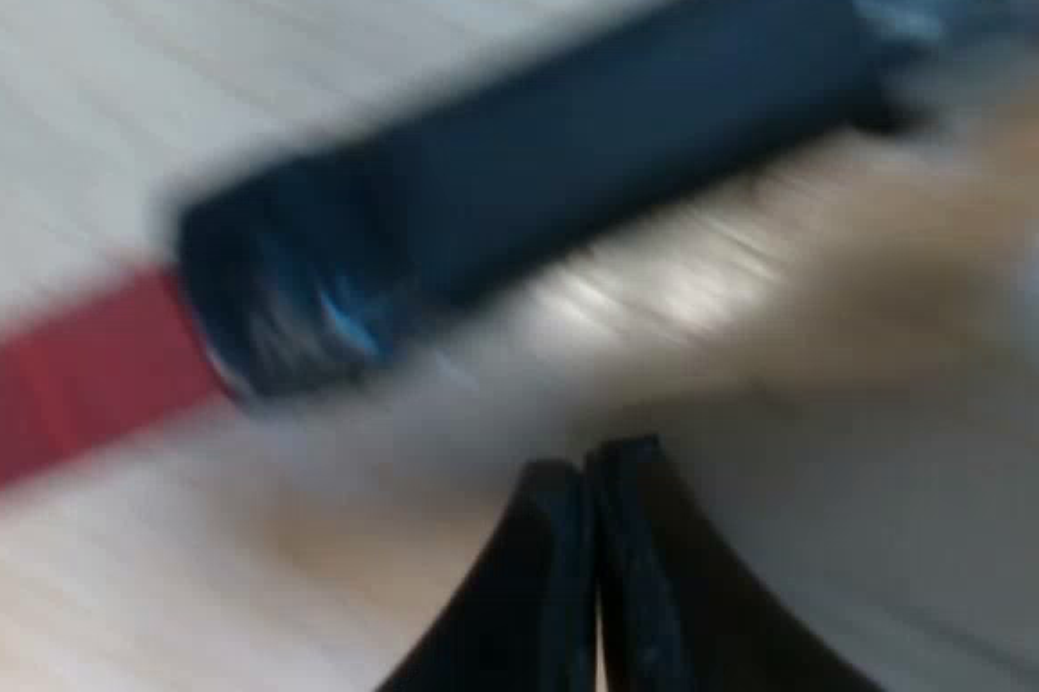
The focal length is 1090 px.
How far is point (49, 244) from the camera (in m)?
0.151
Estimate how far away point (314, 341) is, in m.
0.102
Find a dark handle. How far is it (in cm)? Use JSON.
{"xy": [320, 260], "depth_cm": 10.1}
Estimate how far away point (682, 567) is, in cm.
8.7
